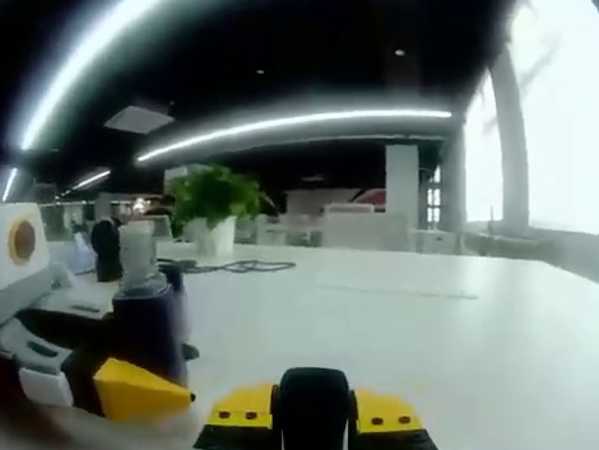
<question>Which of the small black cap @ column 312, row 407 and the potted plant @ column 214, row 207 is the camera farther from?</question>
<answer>The potted plant</answer>
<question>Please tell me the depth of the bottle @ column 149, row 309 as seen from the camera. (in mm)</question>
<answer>Roughly 111 mm</answer>
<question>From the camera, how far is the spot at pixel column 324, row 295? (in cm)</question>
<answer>Roughly 42.6 cm</answer>
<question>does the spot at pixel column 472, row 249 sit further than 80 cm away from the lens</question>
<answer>Yes</answer>
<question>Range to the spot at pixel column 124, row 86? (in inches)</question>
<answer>Roughly 100.9 in</answer>
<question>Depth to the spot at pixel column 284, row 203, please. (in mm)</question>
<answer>Roughly 5342 mm</answer>
